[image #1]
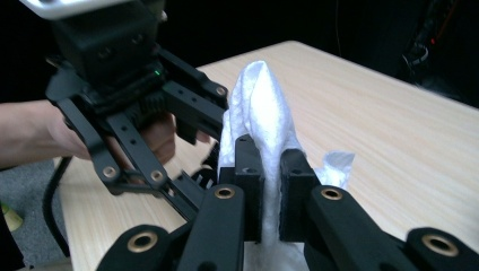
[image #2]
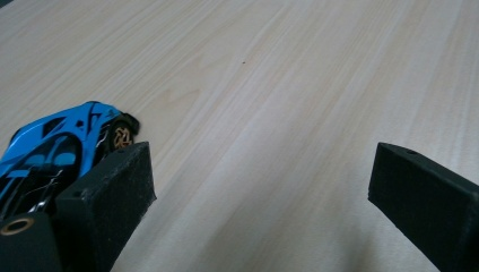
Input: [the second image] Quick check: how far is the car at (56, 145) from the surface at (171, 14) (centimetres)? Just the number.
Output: 16.4
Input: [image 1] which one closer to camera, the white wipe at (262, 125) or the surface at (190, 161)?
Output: white wipe at (262, 125)
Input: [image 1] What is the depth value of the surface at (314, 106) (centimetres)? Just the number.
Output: 42.9
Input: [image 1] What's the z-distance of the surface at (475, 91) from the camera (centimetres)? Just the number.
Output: 122.8
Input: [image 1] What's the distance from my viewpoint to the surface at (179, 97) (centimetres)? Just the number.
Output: 15.1
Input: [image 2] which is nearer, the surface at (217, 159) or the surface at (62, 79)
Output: surface at (217, 159)
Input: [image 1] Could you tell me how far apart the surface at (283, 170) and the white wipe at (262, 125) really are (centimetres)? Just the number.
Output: 2.0
